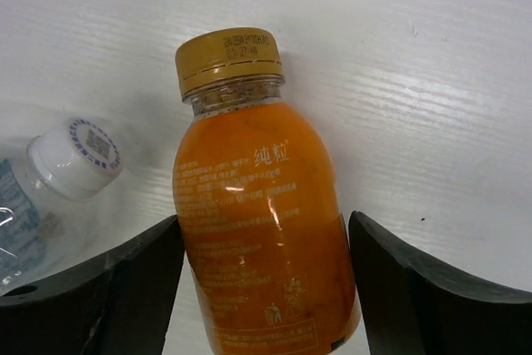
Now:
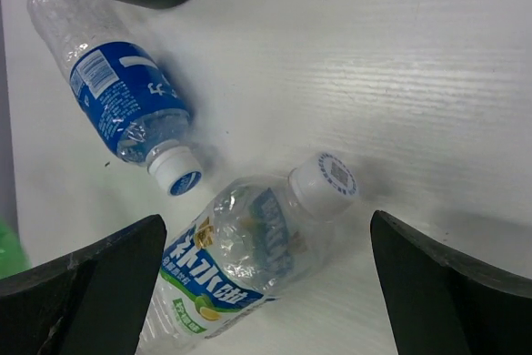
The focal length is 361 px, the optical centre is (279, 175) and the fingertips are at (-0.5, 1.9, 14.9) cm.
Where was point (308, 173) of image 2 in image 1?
[55, 143]
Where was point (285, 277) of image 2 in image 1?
[32, 269]
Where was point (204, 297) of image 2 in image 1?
out of view
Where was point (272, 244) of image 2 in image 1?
[16, 230]
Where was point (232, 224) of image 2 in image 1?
out of view
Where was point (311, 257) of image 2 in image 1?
[69, 241]
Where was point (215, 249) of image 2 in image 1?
out of view
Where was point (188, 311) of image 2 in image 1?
out of view
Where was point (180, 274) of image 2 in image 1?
out of view
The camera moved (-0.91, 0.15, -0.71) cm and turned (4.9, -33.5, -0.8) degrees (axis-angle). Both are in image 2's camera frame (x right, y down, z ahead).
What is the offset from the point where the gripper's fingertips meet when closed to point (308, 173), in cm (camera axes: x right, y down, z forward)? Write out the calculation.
In image 1: (55, 143)
Lens distortion: small, but there's too little parallax to triangulate reliably
Depth by eye: about 16.8 cm
Right of the camera = (x - centre x) * depth / focal length = (308 - 279) * 16.8 / 361 = 1.3 cm
Down from the camera = (y - centre y) * depth / focal length = (173 - 175) * 16.8 / 361 = -0.1 cm
Offset = (right, down, depth) - fingertips = (1.3, -0.1, 16.8) - (-0.5, 1.9, 14.9) = (1.8, -2.0, 1.9) cm
Between the fingers? no
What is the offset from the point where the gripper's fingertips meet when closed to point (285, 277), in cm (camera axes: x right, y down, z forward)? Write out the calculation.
In image 1: (32, 269)
Lens distortion: too large to triangulate
Depth by eye: about 18.0 cm
Right of the camera = (x - centre x) * depth / focal length = (285 - 279) * 18.0 / 361 = 0.3 cm
Down from the camera = (y - centre y) * depth / focal length = (277 - 175) * 18.0 / 361 = 5.1 cm
Offset = (right, down, depth) - fingertips = (0.3, 5.1, 18.0) - (-0.5, 1.9, 14.9) = (0.8, 3.2, 3.1) cm
Between the fingers? no
